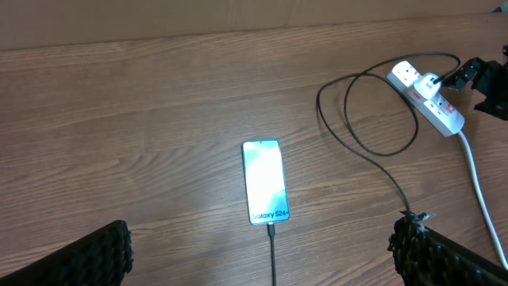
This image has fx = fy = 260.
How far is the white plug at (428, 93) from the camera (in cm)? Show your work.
Physical size ≈ 20.3 cm
Opposite edges: (398, 63), (461, 126)
Apparent size = √((461 - 398)² + (126 - 63)²) = 89 px
Distance from the camera = focal length · physical size / apparent size = 260 · 20.3 / 89 = 59.3 cm
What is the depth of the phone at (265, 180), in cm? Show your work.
Physical size ≈ 15.4 cm
Opposite edges: (261, 141), (270, 221)
Apparent size = √((270 - 261)² + (221 - 141)²) = 81 px
Distance from the camera = focal length · physical size / apparent size = 260 · 15.4 / 81 = 49.4 cm
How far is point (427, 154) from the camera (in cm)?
58.2
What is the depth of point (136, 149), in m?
0.478
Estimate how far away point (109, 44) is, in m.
0.531
